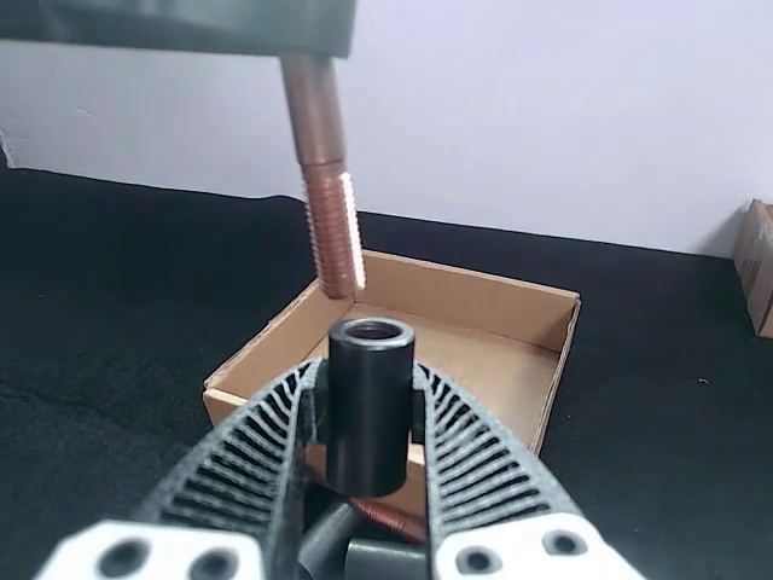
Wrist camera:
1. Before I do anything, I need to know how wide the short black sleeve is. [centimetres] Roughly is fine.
Something like 2 cm.
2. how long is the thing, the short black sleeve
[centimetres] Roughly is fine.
I'd say 4 cm.
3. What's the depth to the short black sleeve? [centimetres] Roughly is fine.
Roughly 12 cm.
